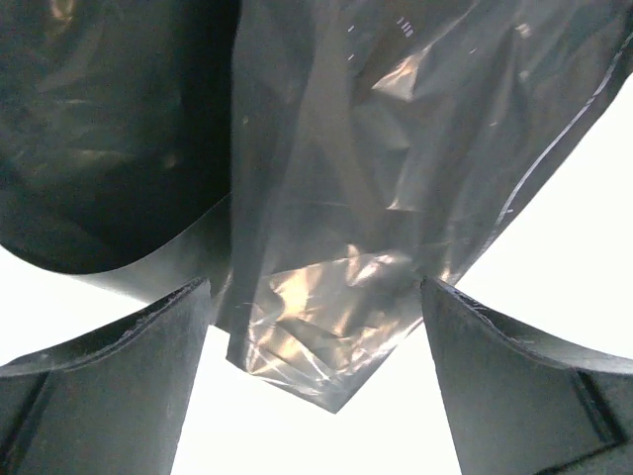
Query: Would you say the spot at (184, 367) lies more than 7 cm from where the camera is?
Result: yes
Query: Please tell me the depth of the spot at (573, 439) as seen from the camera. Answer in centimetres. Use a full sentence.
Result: The photo places the spot at (573, 439) at a depth of 6.3 cm.
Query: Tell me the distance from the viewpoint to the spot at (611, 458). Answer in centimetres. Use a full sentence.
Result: Measured from the camera, the spot at (611, 458) is 5.7 cm away.
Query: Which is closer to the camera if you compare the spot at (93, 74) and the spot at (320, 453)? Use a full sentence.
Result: Between the spot at (93, 74) and the spot at (320, 453), the one more in the foreground is the spot at (93, 74).
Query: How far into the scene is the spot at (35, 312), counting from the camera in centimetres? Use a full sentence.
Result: The estimated depth of the spot at (35, 312) from the camera is 18.3 cm.
